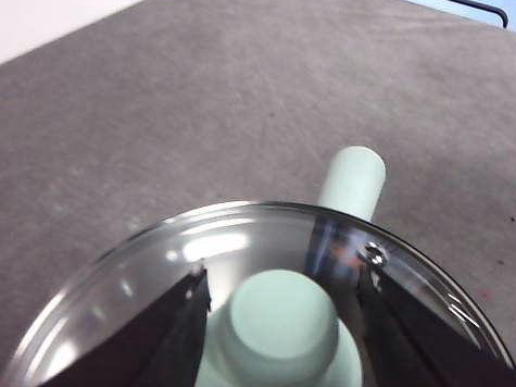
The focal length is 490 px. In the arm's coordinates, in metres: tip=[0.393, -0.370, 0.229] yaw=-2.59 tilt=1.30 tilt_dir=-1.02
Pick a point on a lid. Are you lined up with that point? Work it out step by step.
Lid: pixel (240, 238)
Where the gripper would land if lowered vertically: (290, 298)
Gap right in the picture ≈ -0.018 m
Gap up in the picture ≈ 0.056 m
Picture right, in the arm's axes = (cos(yaw), sin(yaw)) = (cos(-2.59), sin(-2.59)) = (-0.852, -0.524)
Picture up, in the arm's axes = (-sin(yaw), cos(yaw)) = (0.524, -0.852)
Move = gap right × picture right + gap up × picture up = -0.018 × (-0.852, -0.524) + 0.056 × (0.524, -0.852) = (0.045, -0.038) m
Target = tip + move = (0.393, -0.370) + (0.045, -0.038) = (0.438, -0.408) m
Length of the move = √(0.045² + (-0.038)²) = 0.059 m
Lined up (within 0.02 m)? 0.059 ≥ 0.02, so no
